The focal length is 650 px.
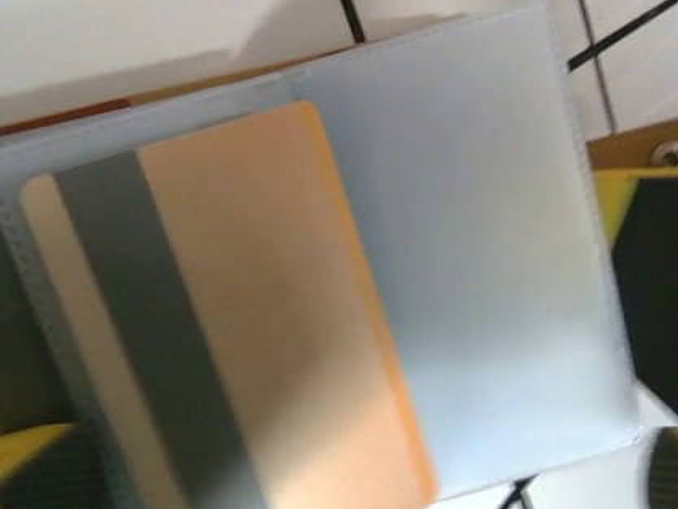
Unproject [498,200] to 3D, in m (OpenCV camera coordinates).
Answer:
(0.031, -0.010, 0.123)

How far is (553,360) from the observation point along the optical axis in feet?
0.420

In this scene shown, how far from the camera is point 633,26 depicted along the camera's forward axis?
225mm

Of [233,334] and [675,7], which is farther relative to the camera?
[675,7]

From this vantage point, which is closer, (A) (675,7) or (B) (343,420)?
(B) (343,420)

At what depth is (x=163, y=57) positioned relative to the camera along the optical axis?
11.4 centimetres

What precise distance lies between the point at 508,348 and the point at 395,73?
5.7 centimetres

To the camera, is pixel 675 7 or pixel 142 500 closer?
pixel 142 500

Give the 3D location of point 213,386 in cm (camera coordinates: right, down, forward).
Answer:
(-1.9, 2.0, 10.0)

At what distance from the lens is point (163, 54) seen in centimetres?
11.4

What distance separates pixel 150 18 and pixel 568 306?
0.314ft

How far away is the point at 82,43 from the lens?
0.106 metres

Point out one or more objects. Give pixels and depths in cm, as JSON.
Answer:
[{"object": "orange card", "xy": [267, 348], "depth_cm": 10.5}]

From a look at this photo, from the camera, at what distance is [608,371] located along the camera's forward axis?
13.0 centimetres

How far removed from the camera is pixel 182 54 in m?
0.117

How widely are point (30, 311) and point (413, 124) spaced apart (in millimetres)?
71

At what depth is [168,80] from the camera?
11.5 cm

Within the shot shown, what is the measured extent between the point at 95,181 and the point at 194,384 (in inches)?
1.30
